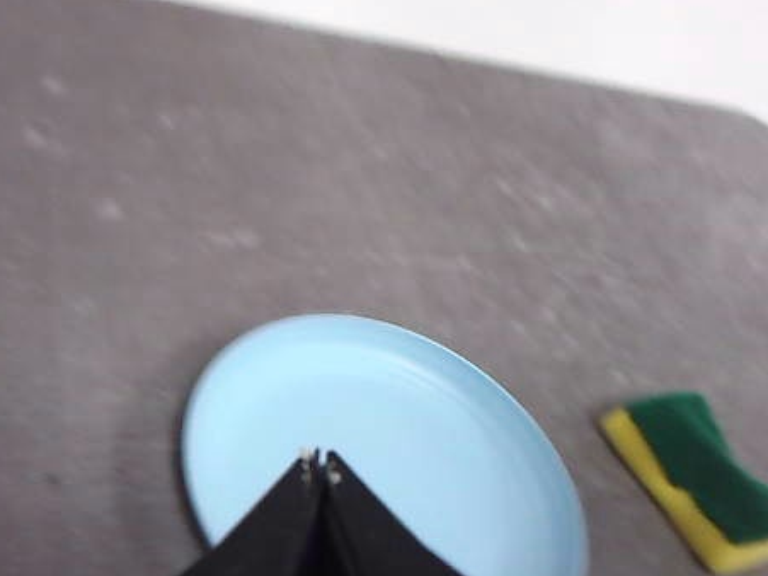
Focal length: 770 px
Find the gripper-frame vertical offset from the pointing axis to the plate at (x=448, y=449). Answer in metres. down 0.141 metres
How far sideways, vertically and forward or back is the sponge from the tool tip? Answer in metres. right 0.231 metres, then down 0.182 metres, then forward 0.250 metres
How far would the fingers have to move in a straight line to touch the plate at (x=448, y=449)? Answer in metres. 0.300 metres
